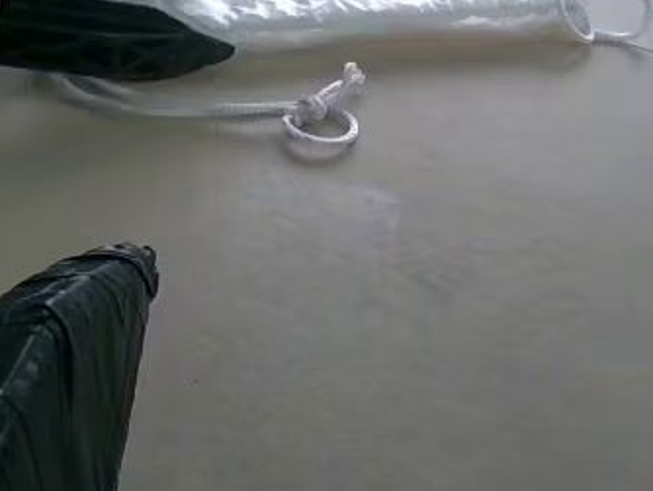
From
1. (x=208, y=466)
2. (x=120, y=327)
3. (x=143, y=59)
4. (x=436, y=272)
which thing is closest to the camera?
(x=120, y=327)

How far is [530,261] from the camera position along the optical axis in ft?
0.613

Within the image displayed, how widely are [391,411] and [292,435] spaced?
0.066ft

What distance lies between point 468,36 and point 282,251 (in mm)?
138

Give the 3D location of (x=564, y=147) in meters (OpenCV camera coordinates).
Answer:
(0.071, -0.030, 0.230)

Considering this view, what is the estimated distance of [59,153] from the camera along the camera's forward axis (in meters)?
0.214

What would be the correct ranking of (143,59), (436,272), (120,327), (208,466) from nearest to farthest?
(120,327) → (208,466) → (436,272) → (143,59)

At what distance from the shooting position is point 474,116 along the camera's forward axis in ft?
0.797

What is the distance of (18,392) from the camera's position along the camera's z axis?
0.064 metres

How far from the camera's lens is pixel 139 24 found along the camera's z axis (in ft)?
0.759

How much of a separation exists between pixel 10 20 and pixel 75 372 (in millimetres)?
177

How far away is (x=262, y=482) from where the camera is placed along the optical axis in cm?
13.8

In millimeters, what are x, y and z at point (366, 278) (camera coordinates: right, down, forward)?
(9, 8, 182)

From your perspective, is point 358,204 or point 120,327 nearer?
point 120,327

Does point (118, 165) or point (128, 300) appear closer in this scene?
point (128, 300)

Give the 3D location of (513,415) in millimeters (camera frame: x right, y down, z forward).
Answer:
(36, 33, 151)

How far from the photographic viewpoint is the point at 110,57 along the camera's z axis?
23.4cm

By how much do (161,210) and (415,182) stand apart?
69 mm

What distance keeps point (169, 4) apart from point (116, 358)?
0.681 feet

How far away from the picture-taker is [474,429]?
148 millimetres

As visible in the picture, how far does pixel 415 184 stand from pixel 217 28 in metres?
0.098

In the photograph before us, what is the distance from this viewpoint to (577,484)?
0.455ft

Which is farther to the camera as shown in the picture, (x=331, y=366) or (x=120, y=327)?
(x=331, y=366)
